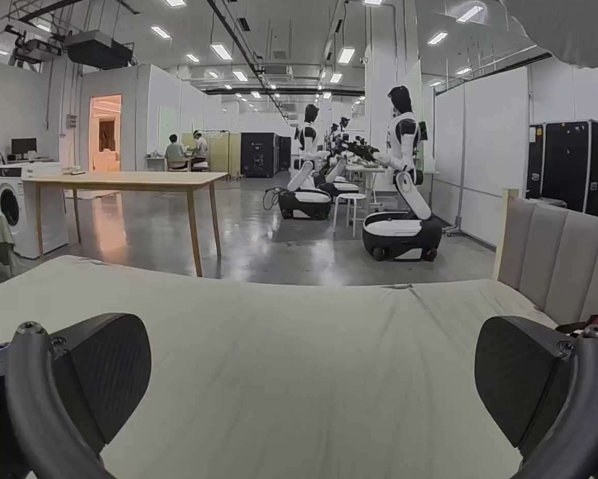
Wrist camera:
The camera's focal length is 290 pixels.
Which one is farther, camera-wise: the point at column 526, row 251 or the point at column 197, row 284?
The point at column 197, row 284 is the more distant one.
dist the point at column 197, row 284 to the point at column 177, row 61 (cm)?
They're about 859cm apart.
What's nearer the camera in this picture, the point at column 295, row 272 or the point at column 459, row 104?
The point at column 295, row 272 is closer to the camera.
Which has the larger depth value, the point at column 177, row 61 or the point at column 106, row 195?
The point at column 177, row 61 is further away.
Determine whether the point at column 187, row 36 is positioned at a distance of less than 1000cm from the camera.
Yes
